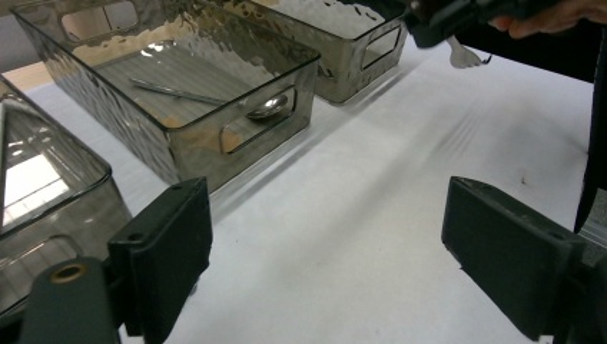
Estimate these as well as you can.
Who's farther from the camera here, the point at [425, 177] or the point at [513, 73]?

The point at [513, 73]

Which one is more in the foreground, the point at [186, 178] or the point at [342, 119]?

The point at [186, 178]

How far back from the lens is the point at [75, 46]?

34.5 centimetres

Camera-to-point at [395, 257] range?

22.7 centimetres

